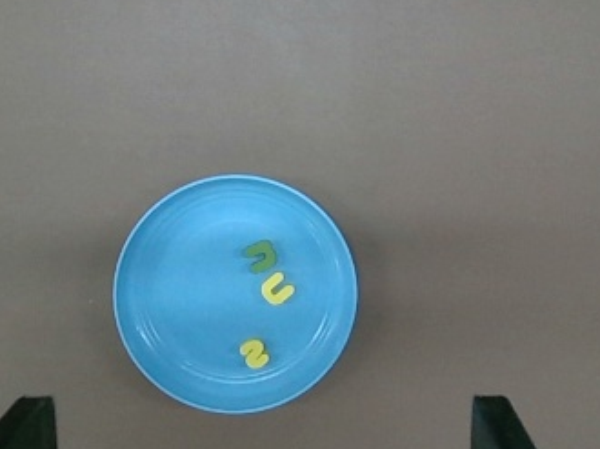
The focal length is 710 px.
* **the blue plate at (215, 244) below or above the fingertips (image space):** above
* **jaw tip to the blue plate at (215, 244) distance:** 431 mm
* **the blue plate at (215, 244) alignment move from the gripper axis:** 70 mm to the left, 59 mm down
